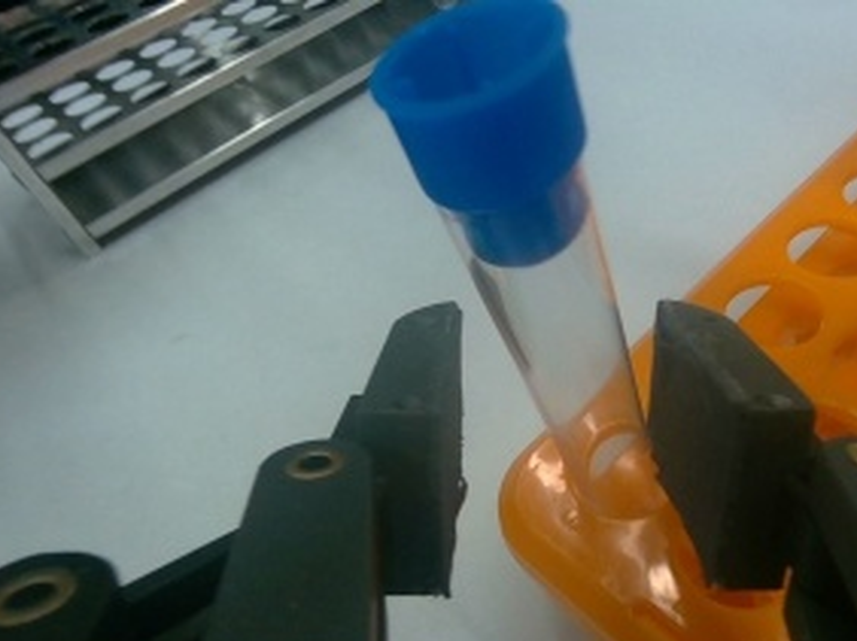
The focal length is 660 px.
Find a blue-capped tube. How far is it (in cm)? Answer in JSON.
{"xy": [518, 226], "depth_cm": 5.9}
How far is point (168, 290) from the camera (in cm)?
26.3
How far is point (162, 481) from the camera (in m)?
0.198
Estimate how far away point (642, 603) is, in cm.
9.9
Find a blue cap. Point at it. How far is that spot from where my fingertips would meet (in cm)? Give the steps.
Where the fingertips would meet: pixel (561, 402), depth ≈ 11.2 cm
Blue cap: pixel (481, 47), depth ≈ 5.4 cm
Ahead = object depth − fingertip depth = 5.4 − 11.2 = -5.8 cm
Right of the fingertips ≈ -1.1 cm
Down from the fingertips ≈ -3.2 cm
Total distance = √(ahead² + right² + down²) = √((-5.8)² + (-1.1)² + (-3.2)²) = 6.7 cm
